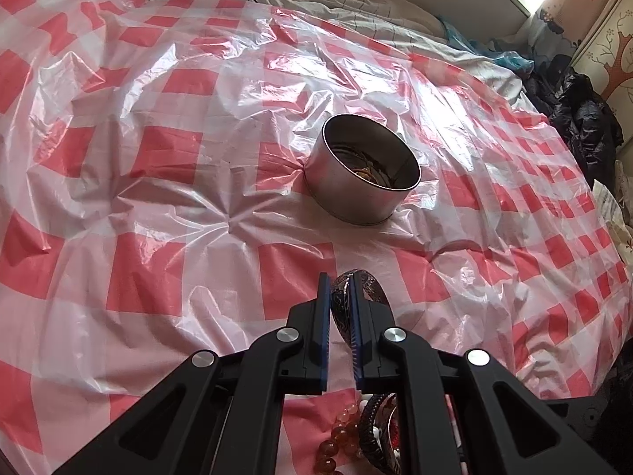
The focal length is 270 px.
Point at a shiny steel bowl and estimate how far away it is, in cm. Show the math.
Position in the image: (365, 193)
Opposite edges: (317, 139), (401, 202)
Size in pixels = √((401 - 317)² + (202 - 139)²) = 105 px
Real size ≈ 8.7 cm
Depth = focal length · real size / size in pixels = 270 · 8.7 / 105 = 22.4 cm
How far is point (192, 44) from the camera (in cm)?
27.6
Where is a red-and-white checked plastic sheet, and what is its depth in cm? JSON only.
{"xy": [154, 225], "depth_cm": 16.4}
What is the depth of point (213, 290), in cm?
16.1
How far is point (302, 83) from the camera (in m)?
0.335
